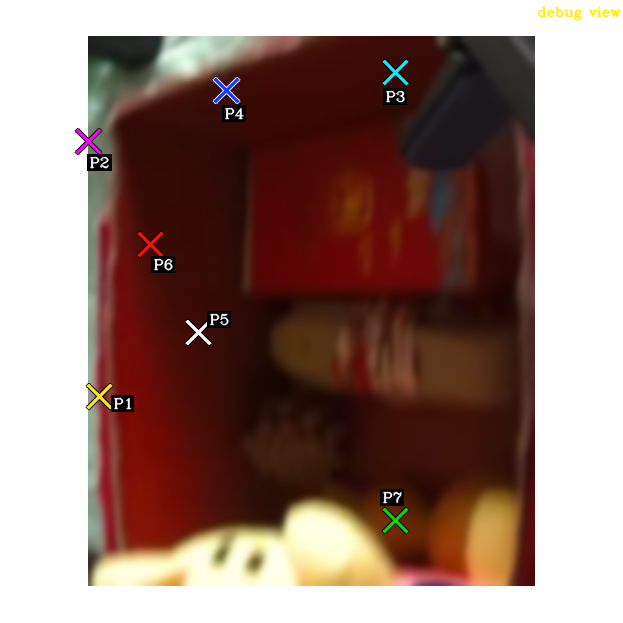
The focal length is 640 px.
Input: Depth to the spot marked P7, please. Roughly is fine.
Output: 29 centimetres
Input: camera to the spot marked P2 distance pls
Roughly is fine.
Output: 53 centimetres
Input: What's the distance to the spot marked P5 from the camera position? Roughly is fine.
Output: 32 centimetres
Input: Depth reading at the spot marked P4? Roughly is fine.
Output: 26 centimetres
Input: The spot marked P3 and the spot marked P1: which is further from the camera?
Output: the spot marked P1
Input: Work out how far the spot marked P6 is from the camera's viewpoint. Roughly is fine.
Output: 30 centimetres
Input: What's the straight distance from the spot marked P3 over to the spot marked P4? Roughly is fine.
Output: 7 centimetres
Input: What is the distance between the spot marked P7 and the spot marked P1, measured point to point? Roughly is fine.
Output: 15 centimetres
